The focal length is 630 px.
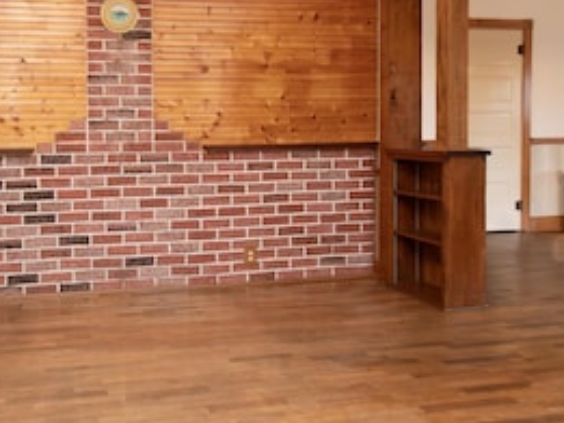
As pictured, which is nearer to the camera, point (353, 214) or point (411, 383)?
point (411, 383)

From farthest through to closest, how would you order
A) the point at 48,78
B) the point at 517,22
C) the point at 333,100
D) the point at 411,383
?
the point at 517,22
the point at 333,100
the point at 48,78
the point at 411,383

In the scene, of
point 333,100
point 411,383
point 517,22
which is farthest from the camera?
point 517,22

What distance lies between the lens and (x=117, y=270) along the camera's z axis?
4.27 m

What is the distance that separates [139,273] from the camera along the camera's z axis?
4.34 m

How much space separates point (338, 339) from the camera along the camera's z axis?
3612mm

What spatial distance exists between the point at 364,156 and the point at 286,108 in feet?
2.43

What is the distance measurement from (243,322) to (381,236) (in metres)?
1.58

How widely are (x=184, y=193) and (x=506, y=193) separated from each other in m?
3.88

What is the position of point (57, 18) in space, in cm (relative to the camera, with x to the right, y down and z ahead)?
(-148, -128, 387)

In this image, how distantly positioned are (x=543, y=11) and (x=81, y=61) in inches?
199

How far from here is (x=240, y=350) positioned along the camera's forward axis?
334 centimetres

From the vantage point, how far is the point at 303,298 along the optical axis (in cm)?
437

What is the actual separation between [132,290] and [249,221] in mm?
978

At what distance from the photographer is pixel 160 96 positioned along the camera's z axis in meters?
4.23

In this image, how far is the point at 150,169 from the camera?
4294 mm

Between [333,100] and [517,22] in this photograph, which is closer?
[333,100]

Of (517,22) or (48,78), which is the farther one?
(517,22)

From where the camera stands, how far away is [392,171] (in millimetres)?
4850

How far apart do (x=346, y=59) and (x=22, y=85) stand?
236 centimetres

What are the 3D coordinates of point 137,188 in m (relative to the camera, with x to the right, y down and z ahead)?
(-1.01, -0.16, 4.27)

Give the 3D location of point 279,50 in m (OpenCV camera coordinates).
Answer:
(-0.03, -1.16, 4.53)

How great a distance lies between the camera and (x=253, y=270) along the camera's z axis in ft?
15.4
